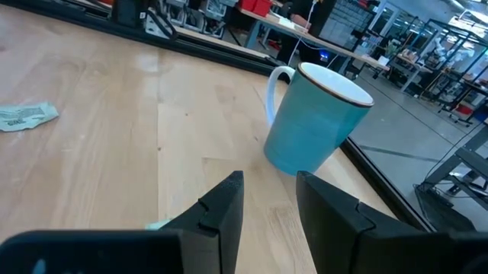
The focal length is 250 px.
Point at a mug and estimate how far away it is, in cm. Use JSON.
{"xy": [325, 105], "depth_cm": 25.0}
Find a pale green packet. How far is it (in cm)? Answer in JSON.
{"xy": [20, 117], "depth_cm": 22.3}
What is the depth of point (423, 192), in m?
2.262
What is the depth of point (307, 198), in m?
0.090
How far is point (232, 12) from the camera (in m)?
2.247
